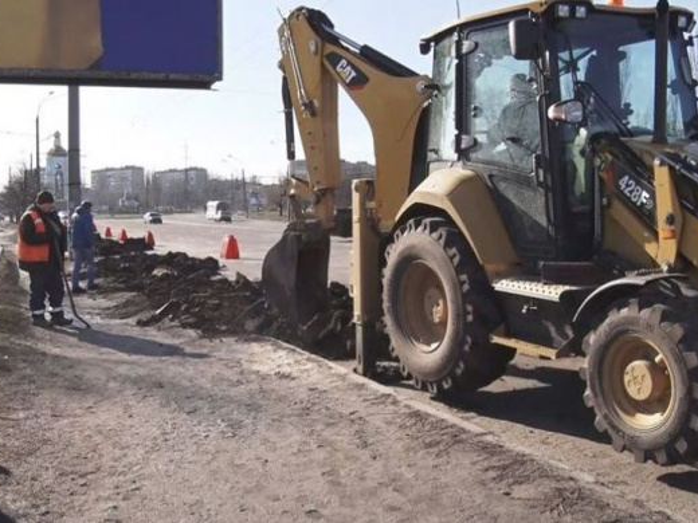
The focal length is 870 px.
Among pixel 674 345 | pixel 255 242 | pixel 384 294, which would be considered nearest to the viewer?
pixel 674 345

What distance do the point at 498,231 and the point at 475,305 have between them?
2.08ft

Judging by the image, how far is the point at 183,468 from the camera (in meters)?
5.62

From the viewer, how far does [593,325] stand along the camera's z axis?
5.67 metres

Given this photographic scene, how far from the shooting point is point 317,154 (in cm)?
948

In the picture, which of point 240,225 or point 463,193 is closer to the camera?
point 463,193

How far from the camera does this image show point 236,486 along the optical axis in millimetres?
5282

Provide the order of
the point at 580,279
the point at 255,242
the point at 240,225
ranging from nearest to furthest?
the point at 580,279 → the point at 255,242 → the point at 240,225

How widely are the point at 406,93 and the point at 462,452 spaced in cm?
376

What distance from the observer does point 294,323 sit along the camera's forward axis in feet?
32.1

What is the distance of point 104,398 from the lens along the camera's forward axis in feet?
24.9

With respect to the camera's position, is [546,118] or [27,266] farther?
[27,266]

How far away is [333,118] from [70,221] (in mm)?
9684

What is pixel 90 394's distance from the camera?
7.75 m

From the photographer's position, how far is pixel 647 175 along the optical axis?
19.1 ft

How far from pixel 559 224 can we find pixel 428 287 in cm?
144

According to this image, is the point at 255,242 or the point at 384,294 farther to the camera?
the point at 255,242

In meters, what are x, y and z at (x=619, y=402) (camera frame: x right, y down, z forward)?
(1.62, 0.85, 5.37)

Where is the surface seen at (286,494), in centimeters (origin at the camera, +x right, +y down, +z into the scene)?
(-37, 138, 515)

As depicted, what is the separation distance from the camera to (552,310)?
6.20 meters

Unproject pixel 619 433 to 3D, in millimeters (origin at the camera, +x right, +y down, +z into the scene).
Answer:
(1600, 1023, 5293)

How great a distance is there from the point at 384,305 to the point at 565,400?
169cm

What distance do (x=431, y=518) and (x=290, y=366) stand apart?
13.4 ft
